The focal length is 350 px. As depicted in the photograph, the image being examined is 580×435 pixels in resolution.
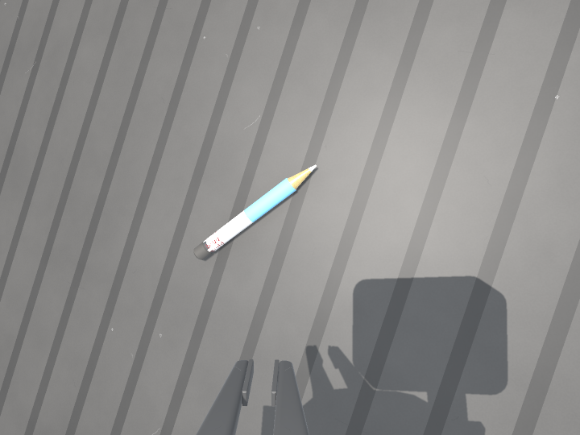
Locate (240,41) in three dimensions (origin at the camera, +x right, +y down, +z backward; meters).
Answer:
(-0.032, -0.115, -0.229)

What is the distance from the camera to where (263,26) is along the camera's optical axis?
0.225m

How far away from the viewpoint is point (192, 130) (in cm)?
23.5

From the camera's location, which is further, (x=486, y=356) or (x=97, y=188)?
(x=97, y=188)

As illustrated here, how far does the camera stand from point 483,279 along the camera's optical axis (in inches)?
6.91

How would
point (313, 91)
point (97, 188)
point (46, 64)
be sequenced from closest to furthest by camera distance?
point (313, 91), point (97, 188), point (46, 64)

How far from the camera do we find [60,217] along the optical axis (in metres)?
0.265

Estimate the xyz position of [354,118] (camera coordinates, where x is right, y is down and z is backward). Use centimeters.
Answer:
(3.7, -5.7, -20.2)

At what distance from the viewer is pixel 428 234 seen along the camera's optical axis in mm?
185

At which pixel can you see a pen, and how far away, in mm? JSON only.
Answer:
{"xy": [250, 214], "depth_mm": 208}

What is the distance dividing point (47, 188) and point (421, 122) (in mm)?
273

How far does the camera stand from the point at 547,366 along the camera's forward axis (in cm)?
16.5

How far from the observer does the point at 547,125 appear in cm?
17.2

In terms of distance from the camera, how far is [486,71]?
183mm

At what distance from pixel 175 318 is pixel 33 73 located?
0.768 feet

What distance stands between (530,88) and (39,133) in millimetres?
335

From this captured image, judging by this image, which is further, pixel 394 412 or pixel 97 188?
pixel 97 188

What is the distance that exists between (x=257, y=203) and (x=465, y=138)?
11.8 cm
